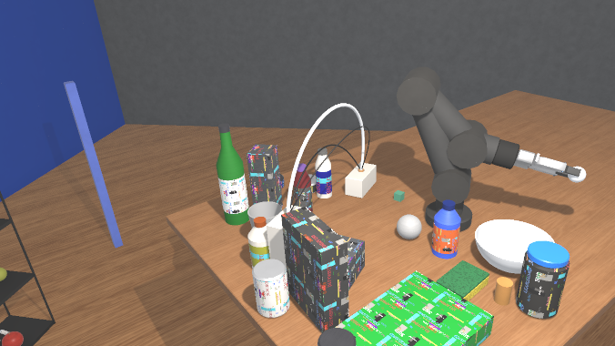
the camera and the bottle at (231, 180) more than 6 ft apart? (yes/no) No.
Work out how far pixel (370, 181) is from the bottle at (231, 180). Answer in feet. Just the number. 1.5
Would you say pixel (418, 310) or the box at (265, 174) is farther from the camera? box at (265, 174)
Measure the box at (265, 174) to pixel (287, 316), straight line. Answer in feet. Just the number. 1.5
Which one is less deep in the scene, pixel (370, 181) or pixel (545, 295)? pixel (545, 295)
